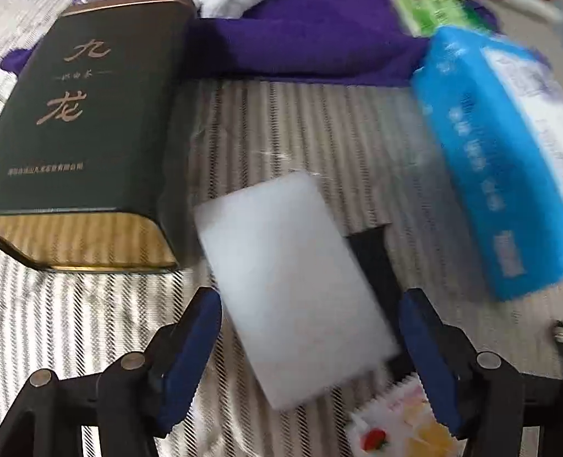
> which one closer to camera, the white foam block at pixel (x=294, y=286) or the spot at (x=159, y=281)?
the white foam block at pixel (x=294, y=286)
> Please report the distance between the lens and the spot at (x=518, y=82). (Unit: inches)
5.5 inches
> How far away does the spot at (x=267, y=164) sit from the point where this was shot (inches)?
6.7 inches
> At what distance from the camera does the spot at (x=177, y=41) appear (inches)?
4.7 inches
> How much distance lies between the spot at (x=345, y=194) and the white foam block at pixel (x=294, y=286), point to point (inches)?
2.8 inches
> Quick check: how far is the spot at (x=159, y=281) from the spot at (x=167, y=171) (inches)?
2.2 inches
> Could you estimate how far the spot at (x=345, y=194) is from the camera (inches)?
6.6 inches
